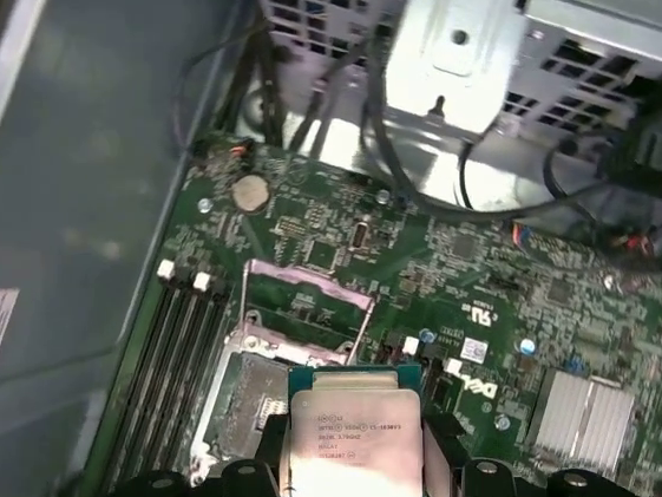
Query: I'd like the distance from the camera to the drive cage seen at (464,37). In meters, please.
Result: Maybe 0.190 m.
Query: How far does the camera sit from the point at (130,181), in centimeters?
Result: Roughly 21.5 cm.
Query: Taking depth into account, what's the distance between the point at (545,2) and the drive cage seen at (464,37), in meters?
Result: I'd say 0.037 m.
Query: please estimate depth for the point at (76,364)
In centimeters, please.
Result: It's roughly 21.7 cm from the lens.
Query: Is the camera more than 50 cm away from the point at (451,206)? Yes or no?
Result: No.
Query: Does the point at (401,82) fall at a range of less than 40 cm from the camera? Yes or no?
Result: Yes.
